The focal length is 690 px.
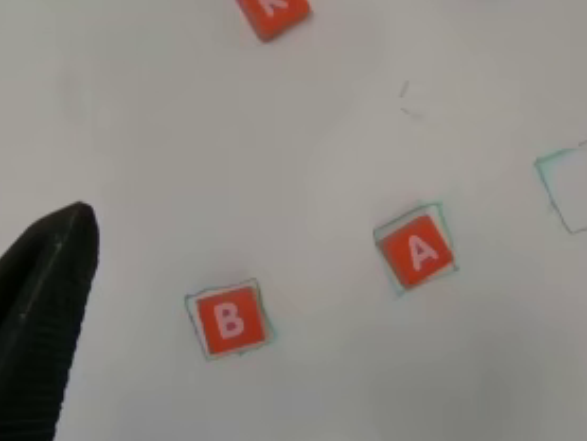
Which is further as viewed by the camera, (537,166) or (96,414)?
(537,166)

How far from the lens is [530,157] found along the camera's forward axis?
0.401m

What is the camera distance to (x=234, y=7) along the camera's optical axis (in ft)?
1.244

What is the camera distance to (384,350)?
0.378m

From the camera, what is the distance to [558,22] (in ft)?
1.345

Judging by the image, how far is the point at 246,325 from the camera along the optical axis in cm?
35.4

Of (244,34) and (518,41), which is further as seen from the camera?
(518,41)

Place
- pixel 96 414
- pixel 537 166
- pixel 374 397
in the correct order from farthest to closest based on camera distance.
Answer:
pixel 537 166
pixel 374 397
pixel 96 414

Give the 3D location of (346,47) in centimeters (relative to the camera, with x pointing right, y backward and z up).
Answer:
(3.0, -38.7, 9.6)

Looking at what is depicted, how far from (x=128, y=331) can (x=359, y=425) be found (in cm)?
13.5

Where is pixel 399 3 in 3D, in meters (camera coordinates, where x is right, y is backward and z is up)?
(0.060, -0.395, 0.123)

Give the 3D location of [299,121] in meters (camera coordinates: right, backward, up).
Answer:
(0.004, -0.380, 0.054)

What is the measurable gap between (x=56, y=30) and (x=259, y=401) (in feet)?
0.733

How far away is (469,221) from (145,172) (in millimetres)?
183

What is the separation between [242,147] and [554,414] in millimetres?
235

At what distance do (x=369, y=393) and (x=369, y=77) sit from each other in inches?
6.93

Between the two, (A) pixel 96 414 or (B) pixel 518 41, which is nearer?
(A) pixel 96 414

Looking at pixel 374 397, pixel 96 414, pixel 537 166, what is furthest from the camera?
pixel 537 166

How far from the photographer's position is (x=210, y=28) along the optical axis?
37.6 centimetres

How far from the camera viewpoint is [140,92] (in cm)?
36.7

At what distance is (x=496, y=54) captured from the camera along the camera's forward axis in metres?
0.402

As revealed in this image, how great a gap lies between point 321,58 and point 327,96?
2.1 cm

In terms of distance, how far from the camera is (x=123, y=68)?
0.367 meters
